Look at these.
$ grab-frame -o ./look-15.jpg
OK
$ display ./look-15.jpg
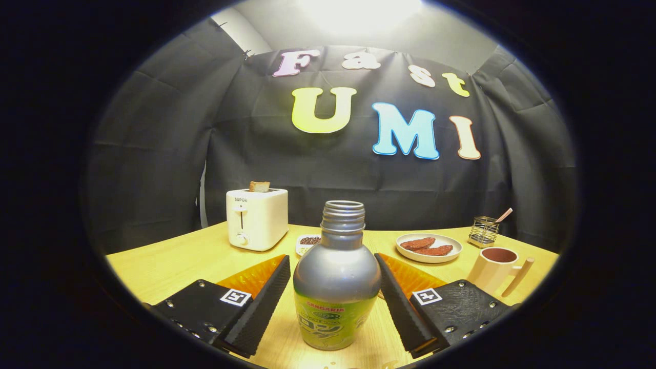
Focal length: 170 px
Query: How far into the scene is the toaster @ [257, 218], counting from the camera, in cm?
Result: Roughly 35.1 cm
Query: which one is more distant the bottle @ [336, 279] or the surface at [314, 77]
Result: The surface at [314, 77]
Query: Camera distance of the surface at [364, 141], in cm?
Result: Roughly 67.7 cm
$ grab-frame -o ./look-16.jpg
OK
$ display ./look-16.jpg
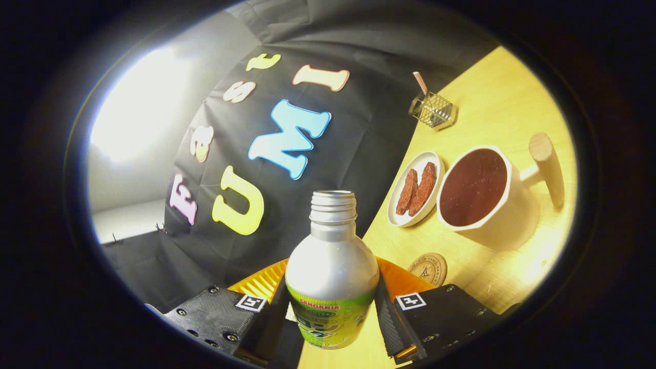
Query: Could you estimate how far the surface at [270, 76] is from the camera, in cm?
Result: Roughly 68.5 cm
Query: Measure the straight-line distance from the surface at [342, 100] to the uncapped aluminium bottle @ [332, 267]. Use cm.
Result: Roughly 75.9 cm
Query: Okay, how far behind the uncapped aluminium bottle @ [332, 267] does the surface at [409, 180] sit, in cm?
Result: Roughly 30.6 cm
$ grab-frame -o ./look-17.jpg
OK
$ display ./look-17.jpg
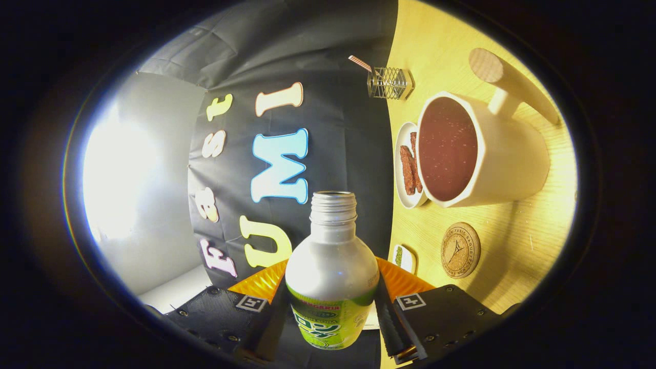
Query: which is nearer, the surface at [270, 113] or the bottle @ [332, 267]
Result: The bottle @ [332, 267]
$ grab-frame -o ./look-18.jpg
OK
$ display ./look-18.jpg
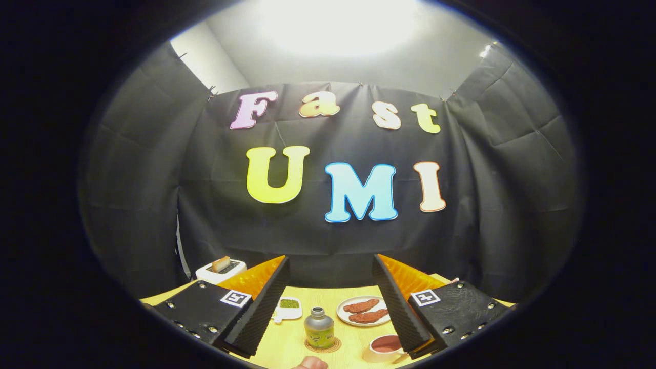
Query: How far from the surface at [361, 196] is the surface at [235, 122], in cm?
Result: Roughly 86.2 cm
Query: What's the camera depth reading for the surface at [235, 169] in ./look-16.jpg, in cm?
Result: Roughly 69.0 cm
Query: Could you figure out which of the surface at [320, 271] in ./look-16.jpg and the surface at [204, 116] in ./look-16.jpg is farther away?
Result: The surface at [204, 116] in ./look-16.jpg
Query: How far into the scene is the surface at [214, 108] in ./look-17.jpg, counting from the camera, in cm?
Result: Roughly 81.2 cm
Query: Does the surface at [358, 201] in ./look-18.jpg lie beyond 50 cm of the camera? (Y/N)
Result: Y
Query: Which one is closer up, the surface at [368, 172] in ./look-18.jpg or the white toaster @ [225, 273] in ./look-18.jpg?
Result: The white toaster @ [225, 273] in ./look-18.jpg
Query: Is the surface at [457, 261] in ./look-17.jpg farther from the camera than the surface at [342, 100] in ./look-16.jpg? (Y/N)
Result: N
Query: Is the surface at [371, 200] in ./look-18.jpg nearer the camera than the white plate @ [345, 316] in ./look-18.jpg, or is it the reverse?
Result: The white plate @ [345, 316] in ./look-18.jpg
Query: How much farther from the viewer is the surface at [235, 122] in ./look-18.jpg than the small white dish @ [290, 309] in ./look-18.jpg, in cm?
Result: Roughly 42.5 cm
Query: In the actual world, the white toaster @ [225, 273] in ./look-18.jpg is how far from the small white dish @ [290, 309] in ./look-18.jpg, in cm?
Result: Roughly 24.2 cm
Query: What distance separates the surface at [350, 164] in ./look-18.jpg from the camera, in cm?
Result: Roughly 76.6 cm
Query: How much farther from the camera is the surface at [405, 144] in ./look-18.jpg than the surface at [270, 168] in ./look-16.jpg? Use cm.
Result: 15.0 cm
